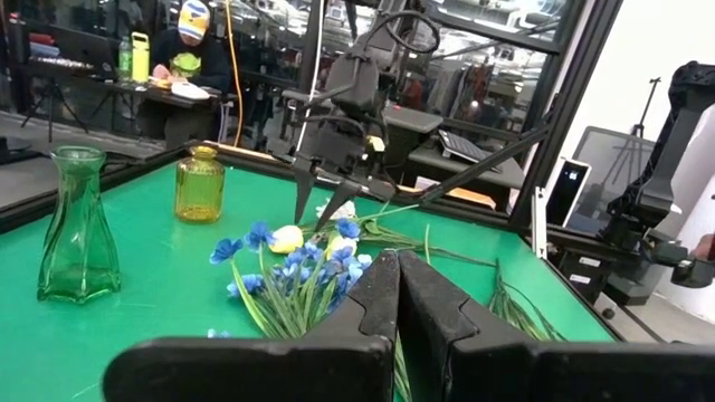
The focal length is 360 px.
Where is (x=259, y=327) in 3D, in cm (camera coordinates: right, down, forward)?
(-9.4, 11.5, 33.6)

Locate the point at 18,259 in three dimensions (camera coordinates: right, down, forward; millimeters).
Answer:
(-356, 57, 372)

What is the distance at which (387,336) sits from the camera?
58 millimetres

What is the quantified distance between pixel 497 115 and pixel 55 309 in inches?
146.20

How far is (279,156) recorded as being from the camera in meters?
0.496

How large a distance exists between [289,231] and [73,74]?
7.022ft

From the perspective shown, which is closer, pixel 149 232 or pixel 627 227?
pixel 149 232

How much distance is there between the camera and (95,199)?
331 mm

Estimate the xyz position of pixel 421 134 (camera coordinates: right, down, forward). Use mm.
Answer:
(193, -223, 1145)

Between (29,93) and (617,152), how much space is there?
4.731 m

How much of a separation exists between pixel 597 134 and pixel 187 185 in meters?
3.153

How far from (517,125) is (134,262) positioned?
369.2 cm

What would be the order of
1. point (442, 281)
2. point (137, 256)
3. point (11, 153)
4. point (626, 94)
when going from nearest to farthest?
point (442, 281) < point (137, 256) < point (11, 153) < point (626, 94)

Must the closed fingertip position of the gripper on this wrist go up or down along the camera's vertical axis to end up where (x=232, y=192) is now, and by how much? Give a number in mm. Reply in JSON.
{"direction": "up", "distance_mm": 41}

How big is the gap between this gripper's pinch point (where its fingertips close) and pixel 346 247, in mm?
324

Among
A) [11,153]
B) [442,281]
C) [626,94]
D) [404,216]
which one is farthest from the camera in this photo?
[626,94]

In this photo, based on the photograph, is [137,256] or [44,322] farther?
[137,256]

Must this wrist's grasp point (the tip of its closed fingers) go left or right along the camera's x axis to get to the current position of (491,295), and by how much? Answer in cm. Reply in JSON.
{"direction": "right", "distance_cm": 17.9}

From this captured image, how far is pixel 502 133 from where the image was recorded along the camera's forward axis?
11.548 ft

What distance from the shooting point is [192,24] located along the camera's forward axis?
2231 mm

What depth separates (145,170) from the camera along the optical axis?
64.1 cm

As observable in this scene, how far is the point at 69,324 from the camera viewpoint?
0.312 m

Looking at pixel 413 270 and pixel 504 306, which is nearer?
pixel 413 270

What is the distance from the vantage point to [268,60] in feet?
10.503

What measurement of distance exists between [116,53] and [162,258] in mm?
2272

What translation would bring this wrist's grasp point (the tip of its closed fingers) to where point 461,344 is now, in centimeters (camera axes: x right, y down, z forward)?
(0.6, 0.3, -5.3)

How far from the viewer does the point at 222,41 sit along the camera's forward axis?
248.0 centimetres
